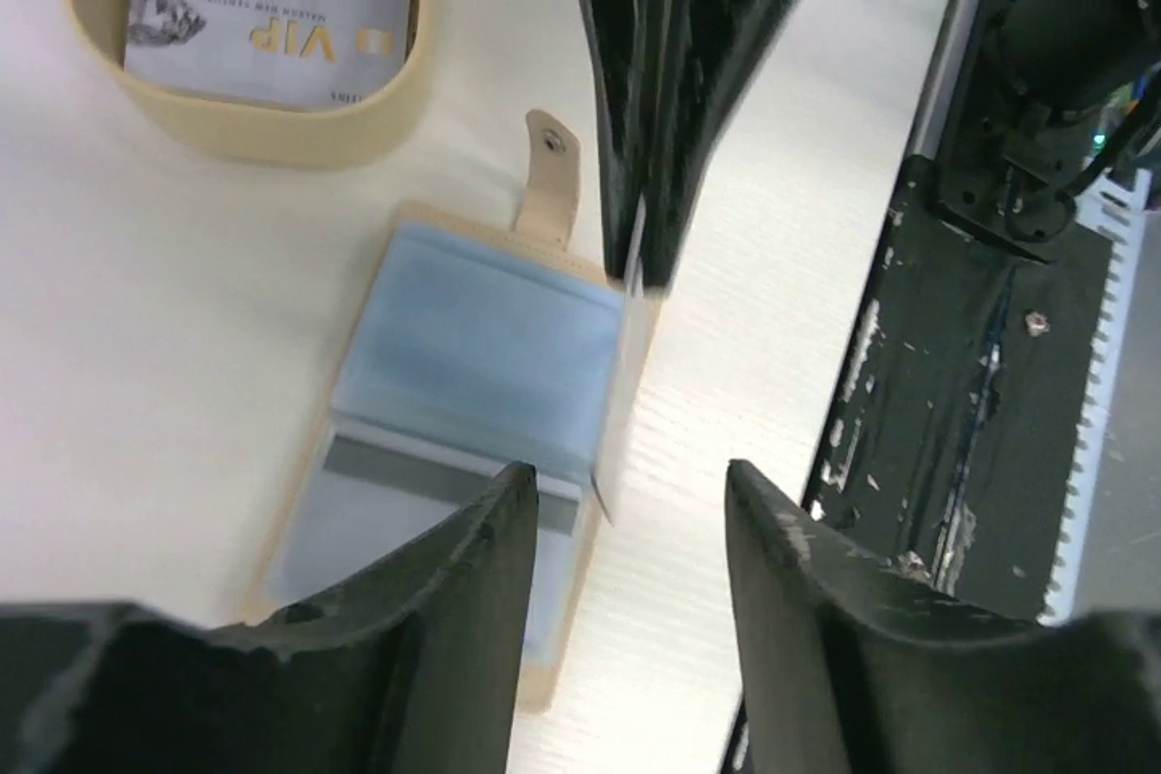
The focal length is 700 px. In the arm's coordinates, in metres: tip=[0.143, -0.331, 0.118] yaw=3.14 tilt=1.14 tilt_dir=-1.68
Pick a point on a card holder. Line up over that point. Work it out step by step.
Card holder: at (478, 362)
Spot straight below the gripper: (567, 511)
Offset right in the image: about -0.034 m
Offset up in the image: about 0.051 m
Image right, in the arm's axes = (cos(yaw), sin(yaw)) = (cos(3.14), sin(3.14)) = (-1.000, 0.002)
Image up, in the arm's axes = (-sin(yaw), cos(yaw)) = (-0.002, -1.000)
Move = offset right * image right + offset up * image up = -0.034 * (-1.000, 0.002) + 0.051 * (-0.002, -1.000) = (0.034, -0.051) m
Goal = tip + move = (0.143, -0.331) + (0.034, -0.051) = (0.177, -0.382) m
Distance to move = sqrt(0.034^2 + (-0.051)^2) = 0.061 m
Already lined up (within 0.02 m)? 0.061 >= 0.02, so no
